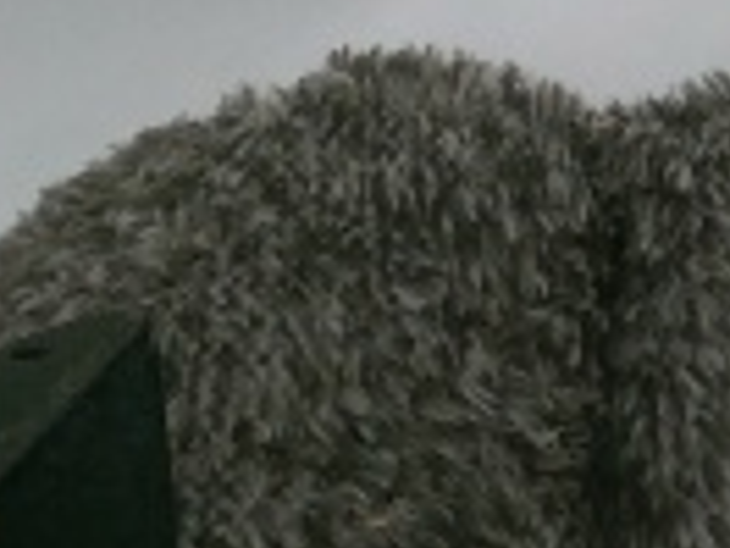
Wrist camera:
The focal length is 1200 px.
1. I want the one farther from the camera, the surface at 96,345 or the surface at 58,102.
My answer is the surface at 58,102.
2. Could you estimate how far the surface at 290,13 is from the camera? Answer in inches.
I'd estimate 8.5 in.
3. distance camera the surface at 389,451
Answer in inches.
It's about 5.3 in away.
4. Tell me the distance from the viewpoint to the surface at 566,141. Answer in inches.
Roughly 6.2 in from the viewpoint.
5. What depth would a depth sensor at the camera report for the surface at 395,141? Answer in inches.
Roughly 6.0 in from the viewpoint.
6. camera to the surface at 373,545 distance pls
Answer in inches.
The camera is 5.1 in from the surface at 373,545.
